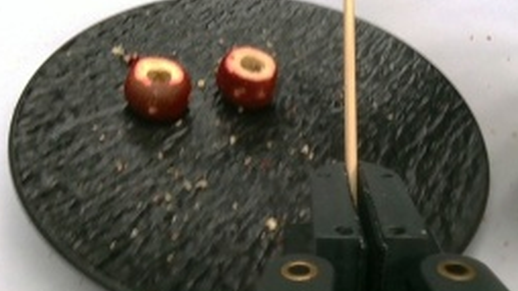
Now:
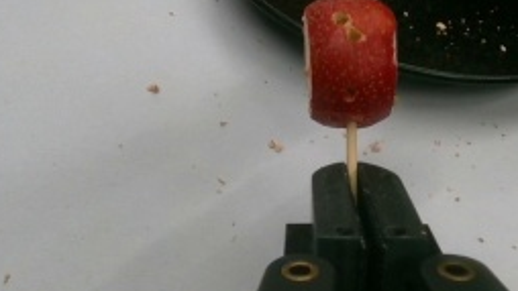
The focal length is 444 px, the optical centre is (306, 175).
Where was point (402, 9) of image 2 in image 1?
[233, 198]
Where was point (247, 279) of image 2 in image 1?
out of view
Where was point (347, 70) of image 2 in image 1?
moved
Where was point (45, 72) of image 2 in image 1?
out of view
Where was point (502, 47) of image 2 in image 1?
hidden
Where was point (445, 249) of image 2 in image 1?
out of view
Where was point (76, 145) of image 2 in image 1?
out of view
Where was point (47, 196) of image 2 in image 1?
out of view
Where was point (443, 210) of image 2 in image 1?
out of view
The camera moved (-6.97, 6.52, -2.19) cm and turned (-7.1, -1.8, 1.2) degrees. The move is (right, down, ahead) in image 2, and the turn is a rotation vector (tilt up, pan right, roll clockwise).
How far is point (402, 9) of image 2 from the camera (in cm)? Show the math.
In image 1: (233, 198)
Lens distortion: small
Without the rotation = (233, 198) rotated by (7.1, 1.8, -1.2) degrees = (247, 144)
Parallax in x = 247 - 402 = -155 px
Pixels from centre = 247 - 306 = -59 px
Depth = (focal length × move right - pixels from centre × move ahead) / parallax = (444 × (-6.97) - (-59) × (-2.19)) / (-155) = (-3094.68 - 129.21) / (-155) = -3223.89 / (-155) = 20.8 cm
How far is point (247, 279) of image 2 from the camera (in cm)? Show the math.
In image 1: out of view, so can't triangulate
Depth ≈ 13.5 cm
